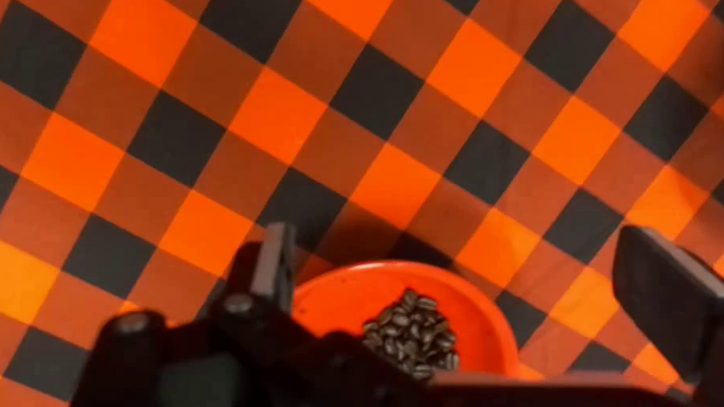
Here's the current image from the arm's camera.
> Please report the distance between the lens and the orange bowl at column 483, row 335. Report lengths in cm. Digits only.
34.6
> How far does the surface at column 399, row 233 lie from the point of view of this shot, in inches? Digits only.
13.9
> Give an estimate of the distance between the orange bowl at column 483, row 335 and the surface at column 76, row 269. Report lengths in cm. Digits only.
23.6
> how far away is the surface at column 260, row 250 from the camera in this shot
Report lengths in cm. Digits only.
13.9
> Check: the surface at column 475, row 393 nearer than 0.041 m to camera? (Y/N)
N
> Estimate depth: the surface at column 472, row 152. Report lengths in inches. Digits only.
13.4
